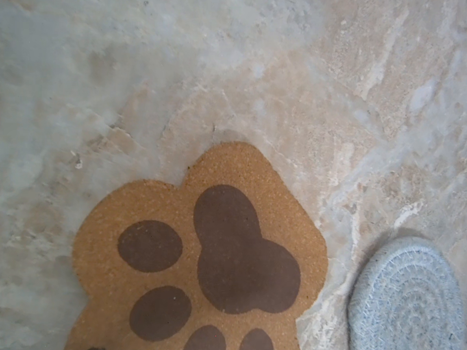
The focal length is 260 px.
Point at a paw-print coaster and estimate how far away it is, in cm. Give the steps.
Position in the image: (200, 261)
Edge pixels: (78, 276), (315, 297)
Size in pixels = √((315 − 78)² + (297 − 276)²) = 238 px
True size ≈ 11.0 cm
Depth = focal length × true size / size in pixels = 260 × 11.0 / 238 = 12.0 cm
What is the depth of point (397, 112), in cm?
18.1
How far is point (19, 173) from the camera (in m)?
0.095
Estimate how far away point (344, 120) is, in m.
0.161
